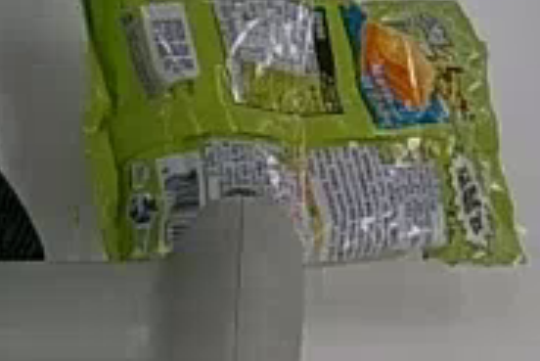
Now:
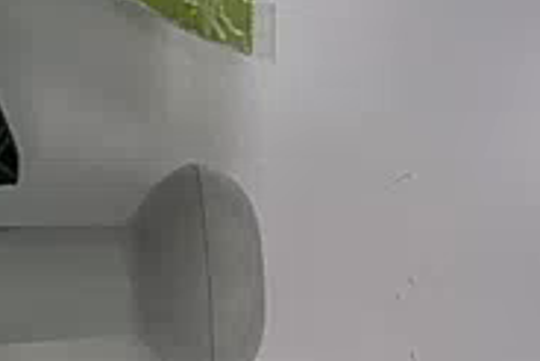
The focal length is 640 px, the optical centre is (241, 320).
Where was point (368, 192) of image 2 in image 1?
out of view
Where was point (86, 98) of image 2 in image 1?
[422, 320]
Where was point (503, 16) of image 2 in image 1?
out of view
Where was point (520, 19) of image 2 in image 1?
out of view
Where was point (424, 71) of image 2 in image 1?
out of view
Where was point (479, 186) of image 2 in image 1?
out of view
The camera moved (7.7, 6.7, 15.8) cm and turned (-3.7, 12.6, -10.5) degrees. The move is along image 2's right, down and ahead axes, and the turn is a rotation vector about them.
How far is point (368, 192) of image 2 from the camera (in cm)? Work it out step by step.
Same point in image 1: out of view, so can't triangulate
Depth ~ 30.3 cm
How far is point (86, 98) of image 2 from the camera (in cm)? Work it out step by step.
Same point in image 1: (422, 320)
Lens distortion: small
Without the rotation = (422, 320) rotated by (3.7, -12.6, 10.5) degrees = (278, 299)
Shift in y = 299 - 98 = 201 px
Pixels from centre = 299 - 320 = -21 px
Depth = (focal length * move down - pixels from centre * move ahead) / shift = (640 * 6.7 - (-21) * 15.8) / 201 = (4288 - (-331.8)) / 201 = 4619.8 / 201 = 23.0 cm
